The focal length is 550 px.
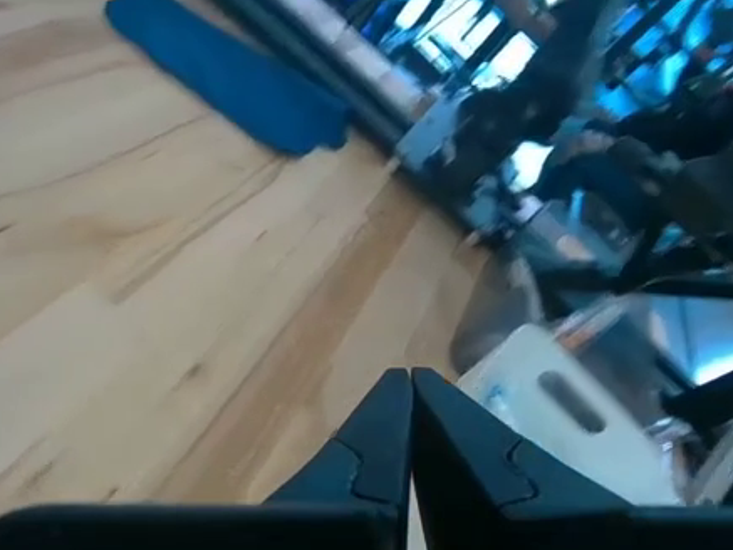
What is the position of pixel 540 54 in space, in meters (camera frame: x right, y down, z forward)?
(0.148, -0.187, 0.463)

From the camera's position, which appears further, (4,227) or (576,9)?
(576,9)

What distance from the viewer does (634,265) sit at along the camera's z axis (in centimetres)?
45.7

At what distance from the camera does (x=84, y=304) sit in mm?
272

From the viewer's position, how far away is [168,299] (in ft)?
0.992

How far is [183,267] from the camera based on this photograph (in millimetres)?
321

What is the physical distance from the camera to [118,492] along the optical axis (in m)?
0.231

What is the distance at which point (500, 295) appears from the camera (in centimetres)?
51.3

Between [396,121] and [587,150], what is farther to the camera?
[396,121]

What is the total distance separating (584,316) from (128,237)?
388 mm

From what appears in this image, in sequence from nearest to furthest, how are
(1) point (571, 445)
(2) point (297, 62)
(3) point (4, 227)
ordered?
(3) point (4, 227)
(1) point (571, 445)
(2) point (297, 62)

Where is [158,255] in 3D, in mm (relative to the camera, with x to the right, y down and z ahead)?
(-121, -11, 315)

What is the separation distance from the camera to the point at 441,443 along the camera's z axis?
78 mm

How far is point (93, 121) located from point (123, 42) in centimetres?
9.9

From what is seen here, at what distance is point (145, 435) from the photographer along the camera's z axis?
252 millimetres

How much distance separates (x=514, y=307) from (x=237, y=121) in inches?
11.51

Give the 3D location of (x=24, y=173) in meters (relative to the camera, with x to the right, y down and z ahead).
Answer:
(-0.187, -0.055, 0.296)

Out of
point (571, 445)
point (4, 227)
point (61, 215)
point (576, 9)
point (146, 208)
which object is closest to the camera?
point (4, 227)

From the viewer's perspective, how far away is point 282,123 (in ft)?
1.514

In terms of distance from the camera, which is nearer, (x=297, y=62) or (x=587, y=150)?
(x=587, y=150)

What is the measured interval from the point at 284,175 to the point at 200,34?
6.02 inches

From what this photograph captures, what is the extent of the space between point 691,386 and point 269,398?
0.492 m

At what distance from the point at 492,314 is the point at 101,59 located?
14.43 inches
